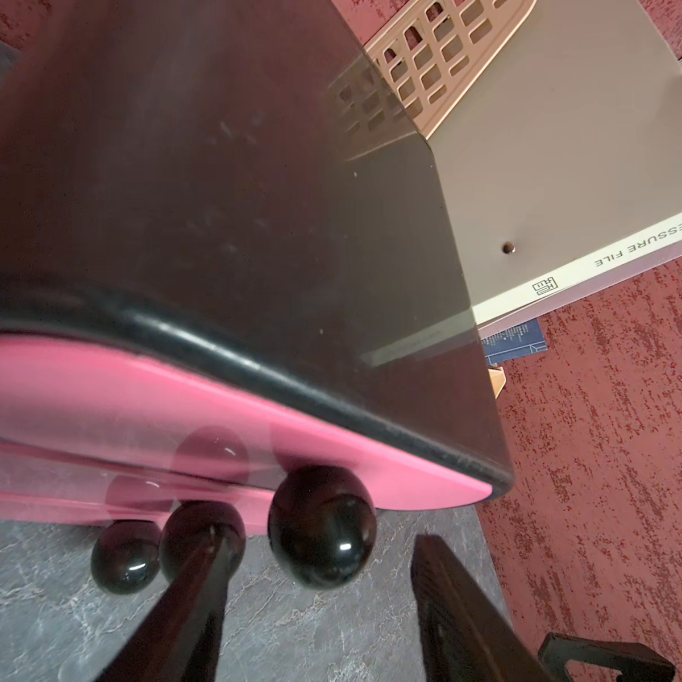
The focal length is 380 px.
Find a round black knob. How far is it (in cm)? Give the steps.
Location: (320, 512)
Endpoints: (267, 527), (375, 527)
Apparent size = 375 - 267 = 108 px
Real size ≈ 2.9 cm
Distance = focal length * real size / apparent size = 380 * 2.9 / 108 = 10.2 cm
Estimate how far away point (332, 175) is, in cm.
11.2
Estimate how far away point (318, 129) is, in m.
0.116
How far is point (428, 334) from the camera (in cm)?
12.7
